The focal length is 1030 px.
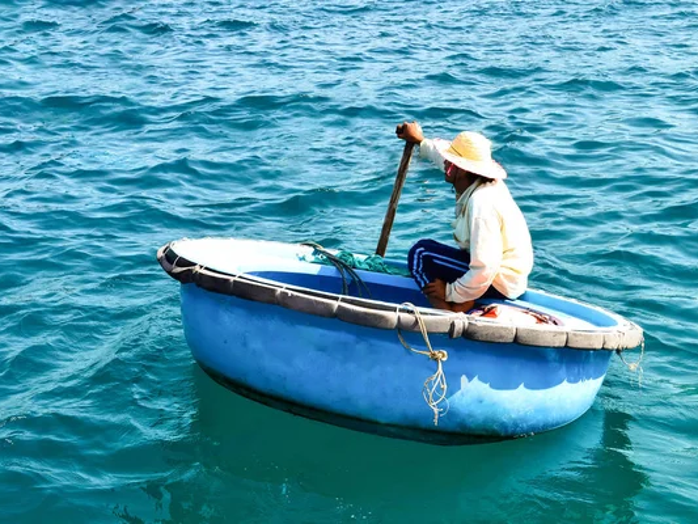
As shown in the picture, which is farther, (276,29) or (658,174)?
(276,29)

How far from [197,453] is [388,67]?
920 cm

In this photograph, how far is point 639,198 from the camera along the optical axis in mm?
9391

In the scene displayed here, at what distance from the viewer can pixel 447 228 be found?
8.83 metres

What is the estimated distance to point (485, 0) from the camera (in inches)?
705

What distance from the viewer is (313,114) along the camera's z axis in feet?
39.4

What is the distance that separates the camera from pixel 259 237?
8.68 meters

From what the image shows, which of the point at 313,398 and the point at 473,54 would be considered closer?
the point at 313,398

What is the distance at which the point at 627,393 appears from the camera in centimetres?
635

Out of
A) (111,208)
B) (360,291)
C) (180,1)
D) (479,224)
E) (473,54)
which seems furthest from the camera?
(180,1)

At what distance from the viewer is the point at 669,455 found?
5.69 meters

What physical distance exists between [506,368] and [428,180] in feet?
15.9

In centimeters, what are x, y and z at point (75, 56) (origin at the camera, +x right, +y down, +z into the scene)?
(-375, -281, 1422)

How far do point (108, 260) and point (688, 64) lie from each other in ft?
28.7

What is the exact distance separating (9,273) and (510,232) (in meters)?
4.09

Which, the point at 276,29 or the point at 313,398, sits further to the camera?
the point at 276,29

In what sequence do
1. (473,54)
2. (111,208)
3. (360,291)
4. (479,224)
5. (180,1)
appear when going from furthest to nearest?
1. (180,1)
2. (473,54)
3. (111,208)
4. (360,291)
5. (479,224)

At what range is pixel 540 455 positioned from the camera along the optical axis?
5703 mm

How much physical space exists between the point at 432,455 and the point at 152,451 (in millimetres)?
1525

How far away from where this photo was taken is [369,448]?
18.6 ft

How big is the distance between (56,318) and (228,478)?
2.32 meters

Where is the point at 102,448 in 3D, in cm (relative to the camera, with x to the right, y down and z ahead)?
(-133, 101, 560)

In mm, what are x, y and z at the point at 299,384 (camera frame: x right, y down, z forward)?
(-271, 666, 5629)
